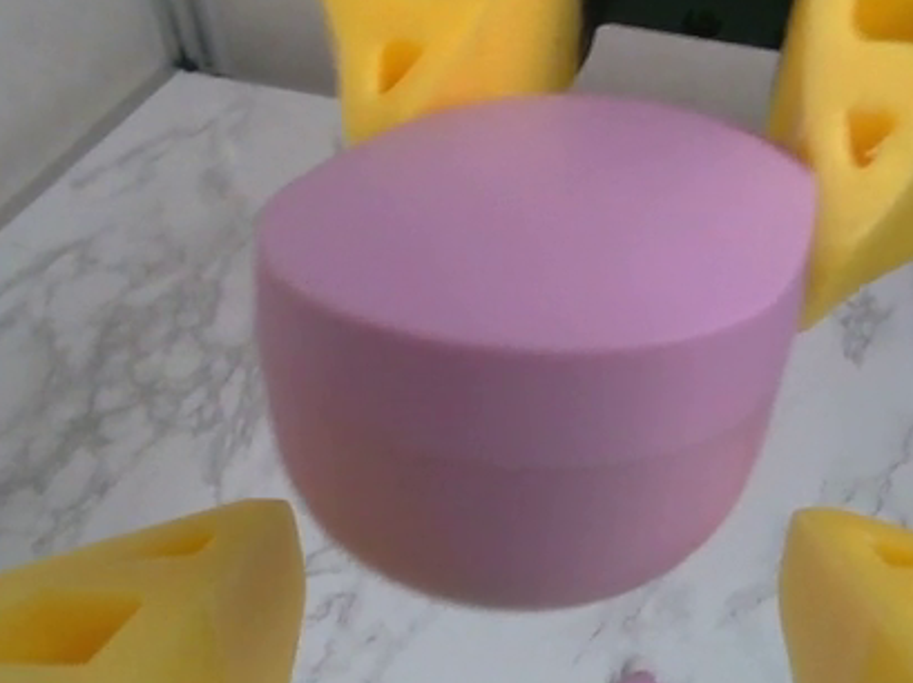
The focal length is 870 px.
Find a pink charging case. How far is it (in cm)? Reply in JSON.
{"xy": [530, 306], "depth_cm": 5.1}
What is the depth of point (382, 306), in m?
0.051
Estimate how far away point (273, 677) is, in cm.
8.4
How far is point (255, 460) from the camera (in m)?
0.487
